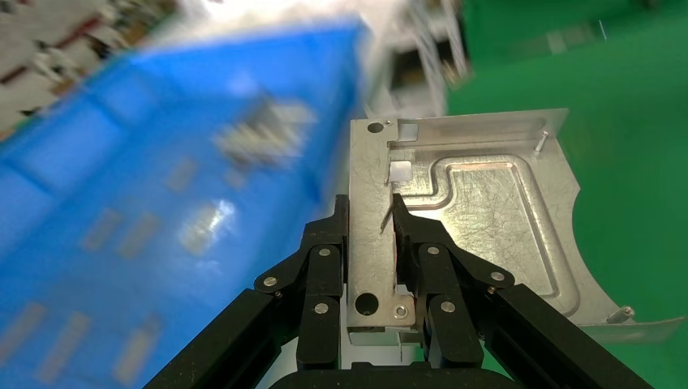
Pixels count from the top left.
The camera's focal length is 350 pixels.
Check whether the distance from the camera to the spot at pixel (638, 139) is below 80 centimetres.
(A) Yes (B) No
A
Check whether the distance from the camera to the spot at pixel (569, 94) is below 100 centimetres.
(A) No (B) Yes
B
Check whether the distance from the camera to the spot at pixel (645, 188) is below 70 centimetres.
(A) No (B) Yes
B
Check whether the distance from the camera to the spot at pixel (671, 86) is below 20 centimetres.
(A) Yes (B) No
B
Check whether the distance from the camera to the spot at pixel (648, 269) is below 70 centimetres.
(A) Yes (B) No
A
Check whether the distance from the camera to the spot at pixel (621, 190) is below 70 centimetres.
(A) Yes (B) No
A
